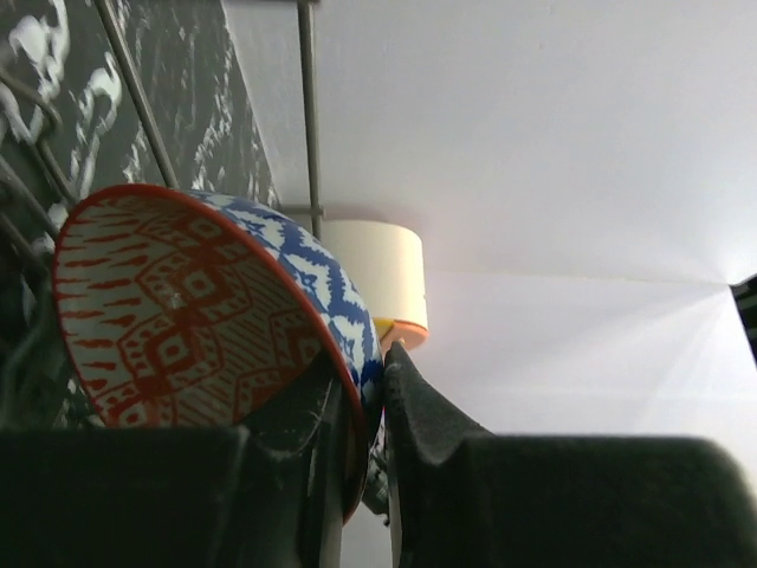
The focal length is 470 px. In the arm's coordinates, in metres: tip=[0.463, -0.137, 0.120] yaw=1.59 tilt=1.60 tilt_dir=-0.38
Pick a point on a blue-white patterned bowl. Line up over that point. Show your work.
Blue-white patterned bowl: pixel (195, 296)
Going straight down, the gripper lands at: (4, 338)
Gap right in the image ~ -0.009 m (as if seen from straight overhead; perspective puts the point's pixel right of the landing spot)
Gap up in the image ~ -0.018 m (as if seen from straight overhead; perspective puts the point's pixel above the landing spot)
Image right, in the arm's axes = (cos(yaw), sin(yaw)) = (cos(1.59), sin(1.59)) = (-0.019, 1.000)
Image up, in the arm's axes = (-sin(yaw), cos(yaw)) = (-1.000, -0.019)
Move = gap right * image right + gap up * image up = -0.009 * (-0.019, 1.000) + (-0.018) * (-1.000, -0.019) = (0.018, -0.009) m
Goal = tip + move = (0.463, -0.137) + (0.018, -0.009) = (0.481, -0.146) m
Distance to move = sqrt(0.018**2 + (-0.009)**2) = 0.02012 m
Lined up already (within 0.02 m)? 0.02012 >= 0.02, so no
